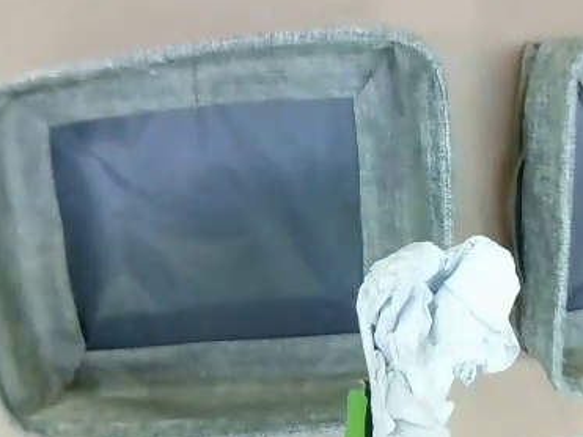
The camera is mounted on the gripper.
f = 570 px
distance from the spot at pixel (434, 117) to the spot at pixel (172, 335)?
1. 0.056 m
2. 0.235 m
3. 0.114 m
-> 2
Now find how far the spot at pixel (574, 3) is from the spot at pixel (536, 401).
1. 0.299 m
2. 0.181 m
-> 1
From the camera, how far is the spot at pixel (269, 121)?
1. 0.067 m
2. 0.117 m
3. 0.205 m
4. 0.359 m
-> 4
Does the gap between the lens and the spot at pixel (172, 335) exceed 0.2 m?
1. No
2. Yes
-> 2
Need depth of the spot at pixel (574, 3) from the camera.
1. 0.337 m
2. 0.171 m
3. 0.087 m
-> 1
